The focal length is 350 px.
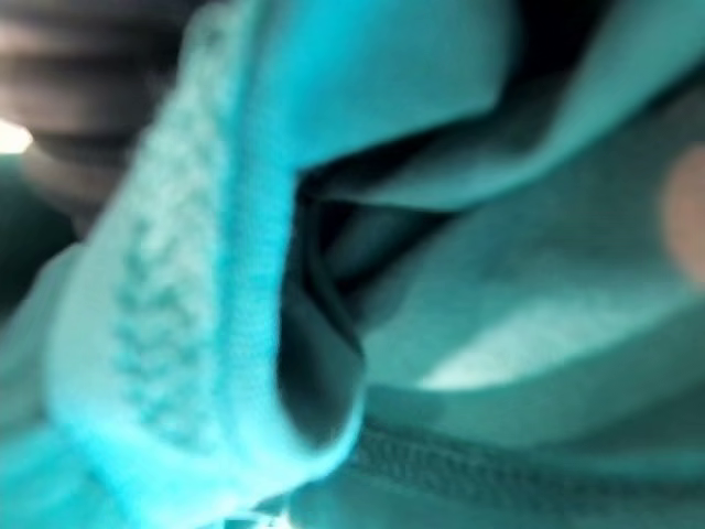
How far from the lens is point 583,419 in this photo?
2.95 inches

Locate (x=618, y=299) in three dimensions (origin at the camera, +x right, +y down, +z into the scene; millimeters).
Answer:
(51, 3, 63)

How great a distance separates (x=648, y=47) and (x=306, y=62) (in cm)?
5.2

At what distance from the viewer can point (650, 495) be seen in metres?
0.071

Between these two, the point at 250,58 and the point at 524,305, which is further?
the point at 524,305

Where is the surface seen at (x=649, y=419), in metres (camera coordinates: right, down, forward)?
(0.065, 0.028, 0.071)

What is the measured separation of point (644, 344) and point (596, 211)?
3.0 cm

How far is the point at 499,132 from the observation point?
6.0 centimetres

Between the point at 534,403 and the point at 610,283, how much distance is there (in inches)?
1.17

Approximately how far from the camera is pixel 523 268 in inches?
2.56

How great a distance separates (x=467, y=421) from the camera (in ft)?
0.259

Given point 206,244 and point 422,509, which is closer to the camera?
point 206,244

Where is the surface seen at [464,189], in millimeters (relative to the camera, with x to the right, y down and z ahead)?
(23, -16, 61)

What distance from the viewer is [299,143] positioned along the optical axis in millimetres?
52

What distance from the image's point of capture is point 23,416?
5.5cm

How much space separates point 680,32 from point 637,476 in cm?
8.2

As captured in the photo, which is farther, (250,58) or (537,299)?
(537,299)

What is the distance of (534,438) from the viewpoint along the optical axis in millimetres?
77

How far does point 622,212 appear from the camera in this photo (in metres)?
0.061

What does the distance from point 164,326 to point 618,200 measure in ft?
0.255
